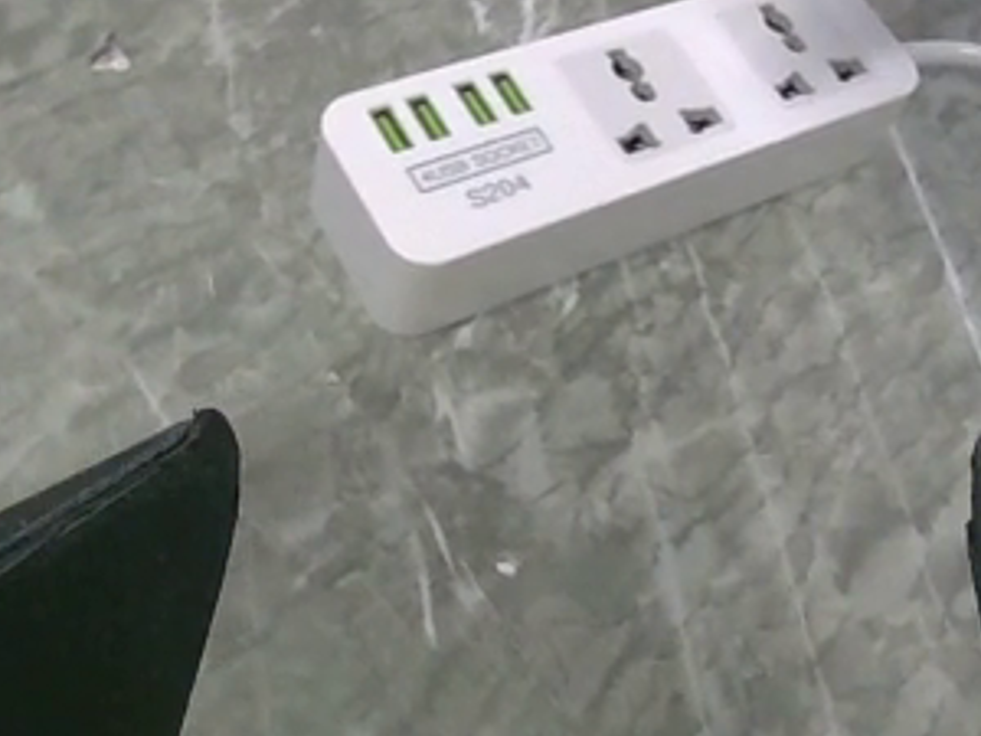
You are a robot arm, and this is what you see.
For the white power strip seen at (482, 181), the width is 6 cm.
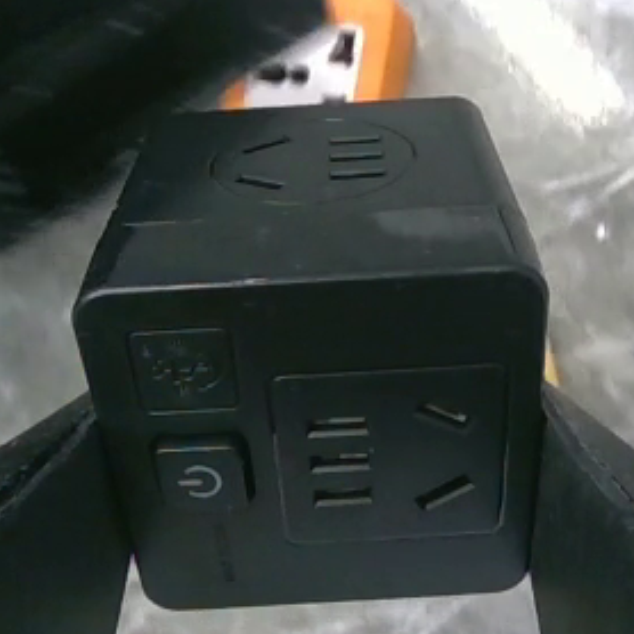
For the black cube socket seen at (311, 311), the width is 6 cm.
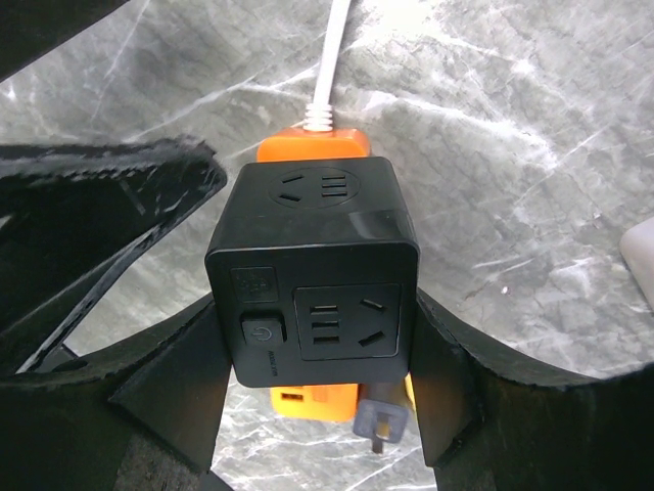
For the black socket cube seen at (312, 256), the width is 6 cm.
